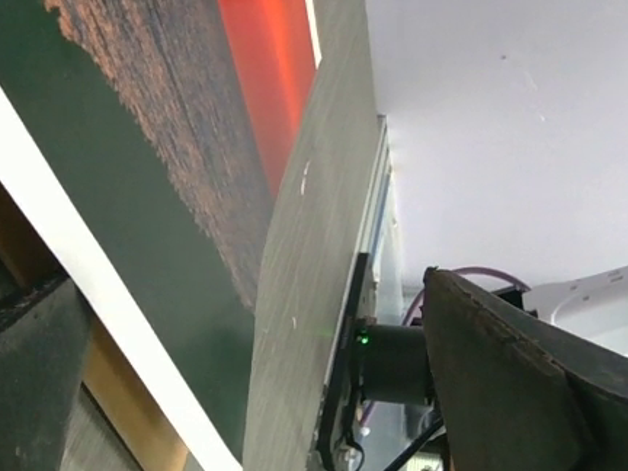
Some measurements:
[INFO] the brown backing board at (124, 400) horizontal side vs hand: left
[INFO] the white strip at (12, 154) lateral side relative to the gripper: left
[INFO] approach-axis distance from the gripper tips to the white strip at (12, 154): 1 cm
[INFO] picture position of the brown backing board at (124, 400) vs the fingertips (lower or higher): lower
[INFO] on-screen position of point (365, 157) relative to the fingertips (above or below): above
